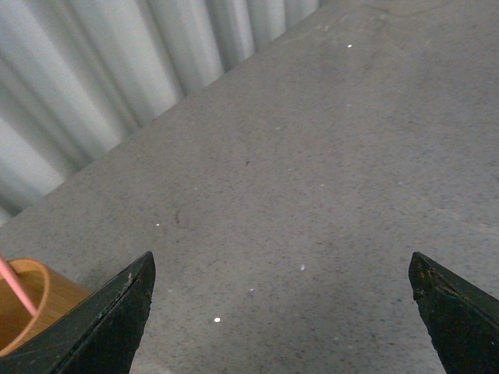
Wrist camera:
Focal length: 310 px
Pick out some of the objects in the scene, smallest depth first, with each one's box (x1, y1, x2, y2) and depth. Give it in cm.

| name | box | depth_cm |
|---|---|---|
| brown cup | [0, 258, 90, 357] | 23.7 |
| pink straw | [0, 253, 37, 316] | 24.8 |
| white curtain | [0, 0, 320, 225] | 47.1 |

